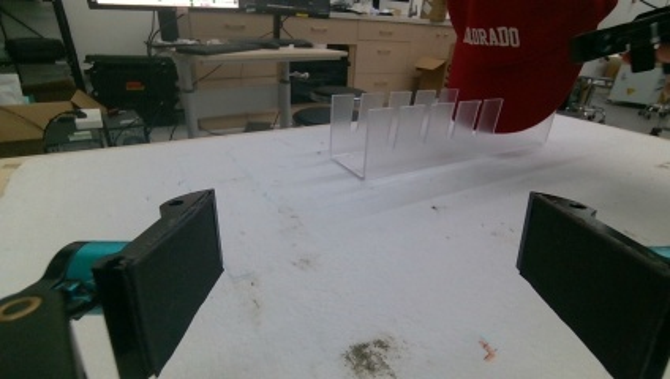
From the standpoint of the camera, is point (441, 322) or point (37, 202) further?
point (37, 202)

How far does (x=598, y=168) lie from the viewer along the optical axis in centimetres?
38.9

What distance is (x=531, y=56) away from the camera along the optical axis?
0.378 m

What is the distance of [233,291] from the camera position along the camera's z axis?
0.191 m

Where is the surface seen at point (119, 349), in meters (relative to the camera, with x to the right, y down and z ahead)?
(-0.038, 0.028, 0.059)

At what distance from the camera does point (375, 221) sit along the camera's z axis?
26.3cm

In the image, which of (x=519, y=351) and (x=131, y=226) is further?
(x=131, y=226)

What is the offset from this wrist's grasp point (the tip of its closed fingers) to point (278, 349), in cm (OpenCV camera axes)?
(-3.6, 6.7, 4.5)

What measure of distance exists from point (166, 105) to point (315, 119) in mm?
1518

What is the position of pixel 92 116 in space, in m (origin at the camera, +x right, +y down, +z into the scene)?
(-1.016, -0.308, 1.424)

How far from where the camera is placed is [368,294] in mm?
192

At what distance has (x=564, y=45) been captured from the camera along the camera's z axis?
36.9 centimetres

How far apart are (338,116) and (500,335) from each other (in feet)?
0.834

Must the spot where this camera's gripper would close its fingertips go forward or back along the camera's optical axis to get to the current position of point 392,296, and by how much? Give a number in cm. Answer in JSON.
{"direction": "forward", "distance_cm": 7.9}

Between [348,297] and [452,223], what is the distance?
11.7cm

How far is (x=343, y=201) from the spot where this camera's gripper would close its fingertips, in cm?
17.7

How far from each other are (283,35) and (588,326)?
2.249 meters

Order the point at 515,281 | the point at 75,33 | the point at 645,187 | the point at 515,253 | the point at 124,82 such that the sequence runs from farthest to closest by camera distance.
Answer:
the point at 75,33 → the point at 124,82 → the point at 645,187 → the point at 515,253 → the point at 515,281

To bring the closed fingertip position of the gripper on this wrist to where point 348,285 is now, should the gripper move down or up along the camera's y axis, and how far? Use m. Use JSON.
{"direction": "down", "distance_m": 0.048}

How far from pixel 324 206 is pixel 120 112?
1831 millimetres

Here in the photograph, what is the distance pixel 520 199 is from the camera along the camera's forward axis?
1.007 feet

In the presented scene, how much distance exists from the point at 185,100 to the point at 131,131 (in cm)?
31.9

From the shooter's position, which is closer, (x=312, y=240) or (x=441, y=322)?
(x=441, y=322)

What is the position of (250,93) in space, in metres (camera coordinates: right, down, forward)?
(-0.500, -0.564, 2.021)

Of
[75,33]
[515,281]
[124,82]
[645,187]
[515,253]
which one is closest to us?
[515,281]

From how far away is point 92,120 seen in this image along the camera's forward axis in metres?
1.366

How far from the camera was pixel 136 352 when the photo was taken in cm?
5.9
